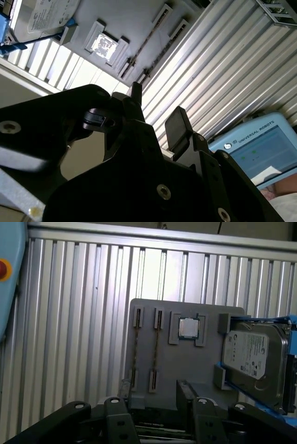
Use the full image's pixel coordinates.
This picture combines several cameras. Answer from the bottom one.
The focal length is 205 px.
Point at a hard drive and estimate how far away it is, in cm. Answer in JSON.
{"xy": [253, 361], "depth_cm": 27.2}
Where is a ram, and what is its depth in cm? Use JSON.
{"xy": [156, 346], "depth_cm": 36.2}
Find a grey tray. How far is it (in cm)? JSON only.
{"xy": [201, 366], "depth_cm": 36.5}
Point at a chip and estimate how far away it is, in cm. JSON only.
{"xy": [187, 327], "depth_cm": 35.2}
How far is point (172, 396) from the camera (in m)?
0.366
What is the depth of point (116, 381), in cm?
37.1
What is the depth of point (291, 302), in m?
0.372
